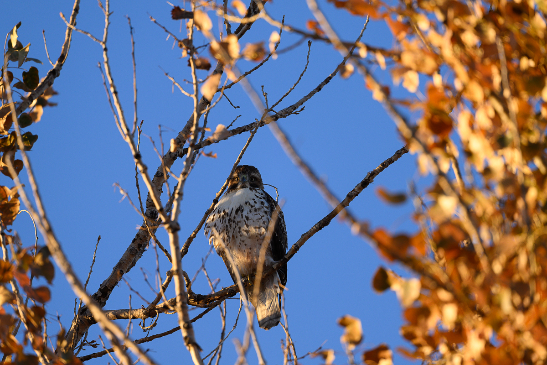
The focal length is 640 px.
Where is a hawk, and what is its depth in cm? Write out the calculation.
Position in the image: (250, 237)
Endpoints: (235, 169), (271, 325)
Span in pixels = sqrt((271 - 235)**2 + (325 - 169)**2) = 160 px
Real span ~ 48.0 cm
Depth = focal length * real span / span in pixels = 640 * 48.0 / 160 = 192.0 cm
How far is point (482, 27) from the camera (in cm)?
93.9
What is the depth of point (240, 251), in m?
1.930
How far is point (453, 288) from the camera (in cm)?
91.2
